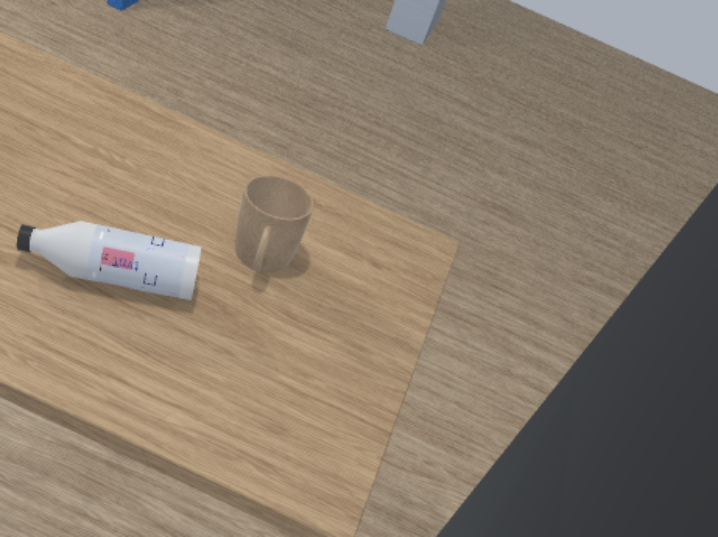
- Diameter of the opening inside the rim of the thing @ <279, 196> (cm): 8.4
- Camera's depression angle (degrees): 38
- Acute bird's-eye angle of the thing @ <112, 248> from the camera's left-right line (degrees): 2
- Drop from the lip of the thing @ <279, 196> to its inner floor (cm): 8.7
